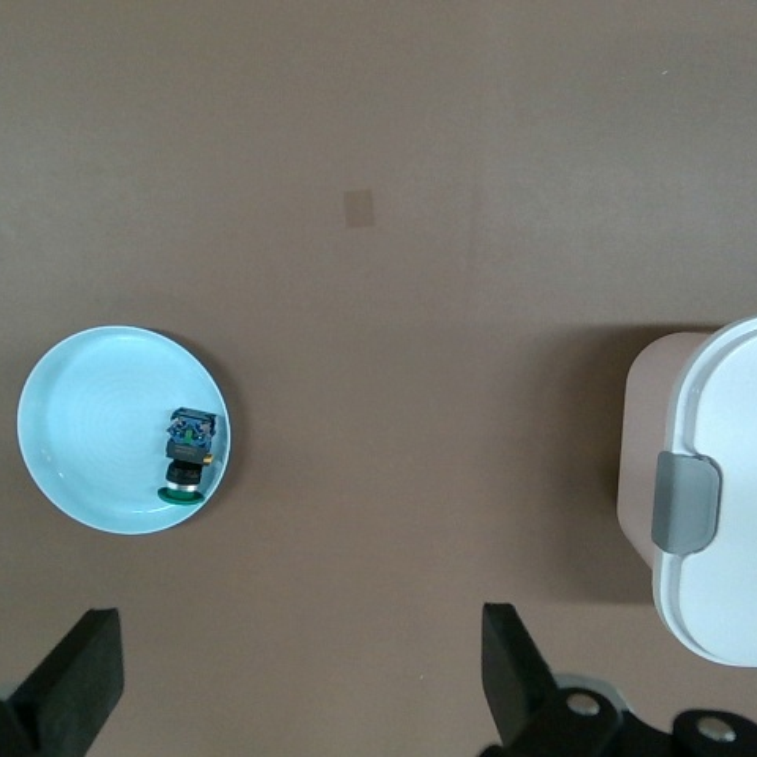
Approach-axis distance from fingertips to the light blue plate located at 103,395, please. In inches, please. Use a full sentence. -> To be level with the light blue plate located at 103,395, the gripper must still advance 14.8 in.
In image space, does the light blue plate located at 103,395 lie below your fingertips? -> No.
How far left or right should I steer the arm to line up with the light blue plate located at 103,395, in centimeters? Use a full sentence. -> The left/right gap between the gripper fingers and the light blue plate located at 103,395 measures 20.2 cm to the left.
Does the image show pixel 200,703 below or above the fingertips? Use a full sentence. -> Pixel 200,703 appears below the fingertips in the image.
